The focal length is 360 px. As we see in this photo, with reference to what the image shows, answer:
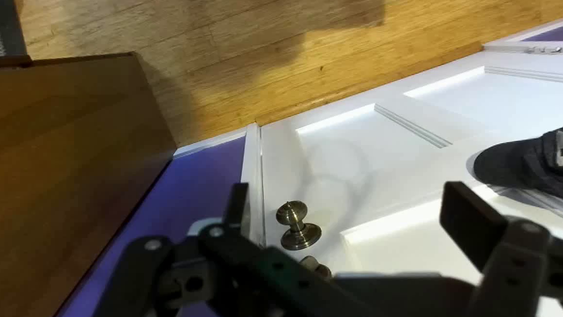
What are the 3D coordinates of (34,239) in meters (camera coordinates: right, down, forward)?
(-0.409, 0.134, 0.585)

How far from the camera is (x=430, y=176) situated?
664 millimetres

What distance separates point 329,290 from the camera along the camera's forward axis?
0.083 m

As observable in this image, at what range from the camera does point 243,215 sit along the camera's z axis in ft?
0.441

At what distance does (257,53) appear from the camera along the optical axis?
1351 millimetres

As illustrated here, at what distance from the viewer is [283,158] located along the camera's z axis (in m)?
1.016

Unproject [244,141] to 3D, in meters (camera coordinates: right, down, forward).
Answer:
(-0.133, -0.063, 1.291)

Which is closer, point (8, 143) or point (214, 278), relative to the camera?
point (214, 278)

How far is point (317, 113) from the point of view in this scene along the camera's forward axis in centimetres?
133.2

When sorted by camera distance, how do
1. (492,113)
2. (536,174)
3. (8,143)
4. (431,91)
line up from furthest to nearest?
(431,91), (492,113), (8,143), (536,174)

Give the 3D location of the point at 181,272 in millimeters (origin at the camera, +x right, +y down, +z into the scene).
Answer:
(-31, 35, 110)

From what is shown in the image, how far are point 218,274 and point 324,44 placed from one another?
1352 millimetres

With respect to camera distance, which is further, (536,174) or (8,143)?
(8,143)

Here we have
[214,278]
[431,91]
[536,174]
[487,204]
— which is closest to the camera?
[214,278]

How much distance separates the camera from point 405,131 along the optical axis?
922 mm

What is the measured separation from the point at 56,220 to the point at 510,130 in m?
0.910

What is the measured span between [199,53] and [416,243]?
109.0 centimetres

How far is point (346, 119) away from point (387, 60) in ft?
1.237

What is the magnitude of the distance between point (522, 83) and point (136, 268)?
1.147 m

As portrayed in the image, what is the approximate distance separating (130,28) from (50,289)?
3.265 ft

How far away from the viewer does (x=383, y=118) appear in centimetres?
108.9

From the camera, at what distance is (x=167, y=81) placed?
4.459ft

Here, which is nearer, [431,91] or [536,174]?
[536,174]
